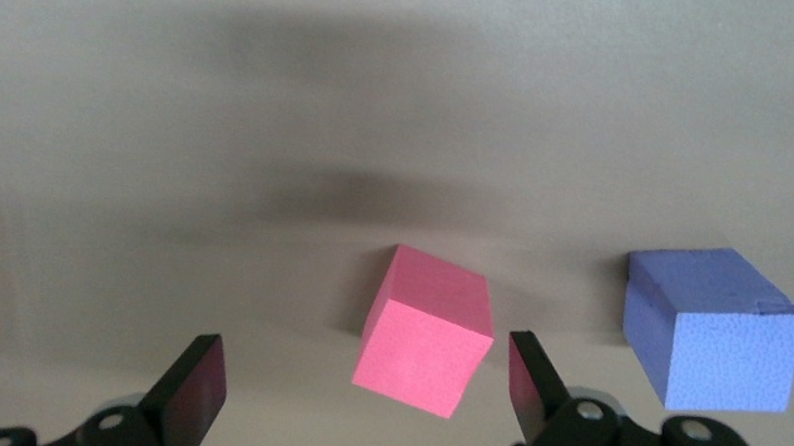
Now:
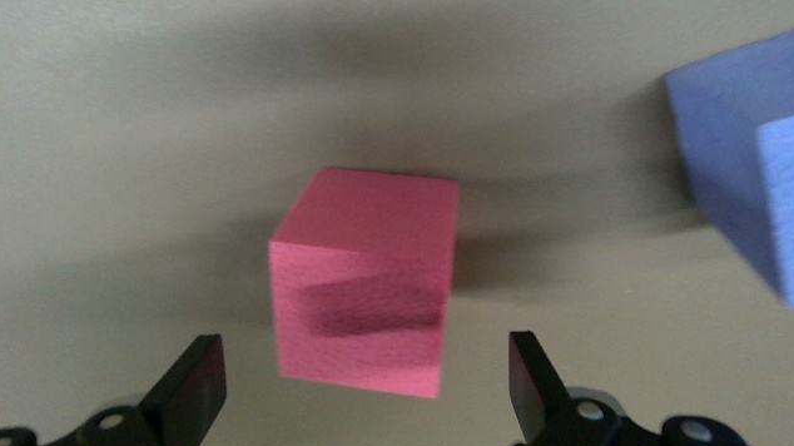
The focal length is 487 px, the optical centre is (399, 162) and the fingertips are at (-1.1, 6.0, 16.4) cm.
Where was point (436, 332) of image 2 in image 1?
[467, 378]
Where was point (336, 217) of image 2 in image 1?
[419, 288]
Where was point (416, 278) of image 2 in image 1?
[468, 343]
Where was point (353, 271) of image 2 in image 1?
[430, 328]
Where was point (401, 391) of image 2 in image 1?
[429, 409]
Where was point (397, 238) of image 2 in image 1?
[459, 314]
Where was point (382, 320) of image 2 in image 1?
[436, 362]
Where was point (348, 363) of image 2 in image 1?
[402, 384]
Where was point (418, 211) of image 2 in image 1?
[467, 296]
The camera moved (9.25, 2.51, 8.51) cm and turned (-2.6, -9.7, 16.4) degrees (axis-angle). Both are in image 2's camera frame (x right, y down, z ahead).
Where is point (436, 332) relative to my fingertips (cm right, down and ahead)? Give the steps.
In image 1: (467, 378)
Lens distortion: small
Corrected for the turn = (467, 378) rotated by (2.6, 9.7, -16.4) degrees = (609, 322)
Disparity in x = 609 - 436 = 173 px
Pixels from centre = 609 - 399 = 210 px
Depth = (focal length × move right - pixels from centre × move ahead) / disparity = (487 × 9.25 - 210 × 8.51) / 173 = (4504.75 - 1787.1) / 173 = 2717.65 / 173 = 15.7 cm
Right of the camera = (x - centre x) × depth / focal length = (436 - 399) × 15.7 / 487 = 1.2 cm
Down from the camera = (y - centre y) × depth / focal length = (332 - 162) × 15.7 / 487 = 5.5 cm
From the fingertips = (right, down, depth) - fingertips = (1.2, 5.5, 15.7) - (-1.1, 6.0, 16.4) = (2.3, -0.5, -0.7) cm
Is that point where the fingertips would close? maybe
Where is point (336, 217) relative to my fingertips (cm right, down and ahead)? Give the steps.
In image 1: (419, 288)
Lens distortion: small
Corrected for the turn = (419, 288) rotated by (2.6, 9.7, -16.4) degrees = (534, 245)
Disparity in x = 534 - 336 = 198 px
Pixels from centre = 534 - 399 = 135 px
Depth = (focal length × move right - pixels from centre × move ahead) / disparity = (487 × 9.25 - 135 × 8.51) / 198 = (4504.75 - 1148.85) / 198 = 3355.9 / 198 = 16.9 cm
Right of the camera = (x - centre x) × depth / focal length = (336 - 399) × 16.9 / 487 = -2.2 cm
Down from the camera = (y - centre y) × depth / focal length = (217 - 162) × 16.9 / 487 = 1.9 cm
From the fingertips = (right, down, depth) - fingertips = (-2.2, 1.9, 16.9) - (-1.1, 6.0, 16.4) = (-1.1, -4.1, 0.5) cm
Is that point where the fingertips would close? no
